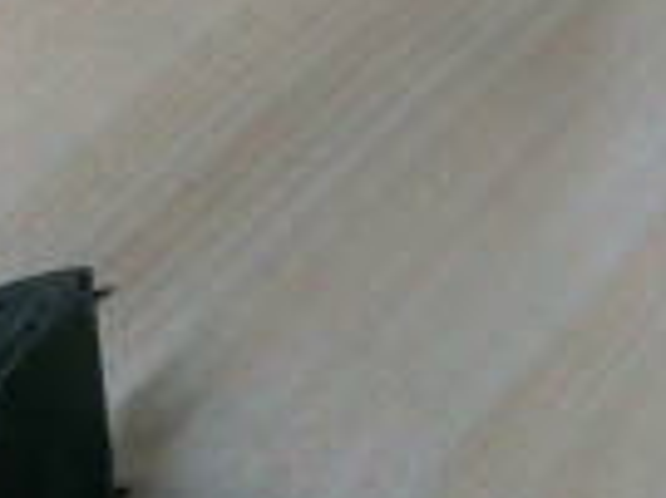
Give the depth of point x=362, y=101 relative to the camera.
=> Looks like 13 cm.
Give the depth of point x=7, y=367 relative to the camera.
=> Looks like 8 cm.
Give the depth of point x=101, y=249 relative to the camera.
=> Looks like 12 cm.
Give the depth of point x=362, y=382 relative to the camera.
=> Looks like 11 cm.
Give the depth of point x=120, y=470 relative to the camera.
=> Looks like 11 cm.
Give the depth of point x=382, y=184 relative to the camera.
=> Looks like 12 cm.
